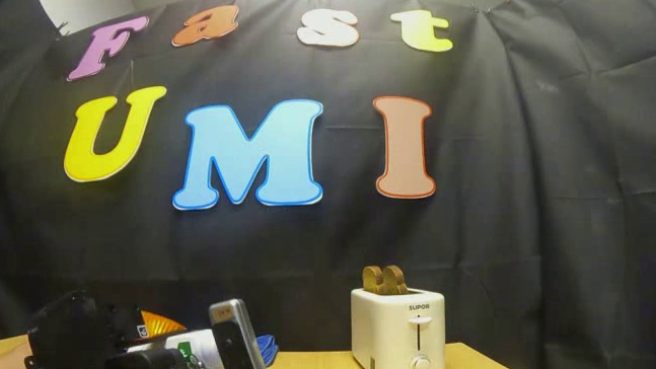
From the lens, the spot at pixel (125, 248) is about 68.9 cm away.
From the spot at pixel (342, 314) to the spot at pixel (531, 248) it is 47.2 cm.
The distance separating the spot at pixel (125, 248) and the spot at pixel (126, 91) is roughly 54.8 cm.
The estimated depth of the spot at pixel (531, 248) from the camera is 61.0 cm.
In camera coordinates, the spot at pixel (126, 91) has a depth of 83.7 cm.
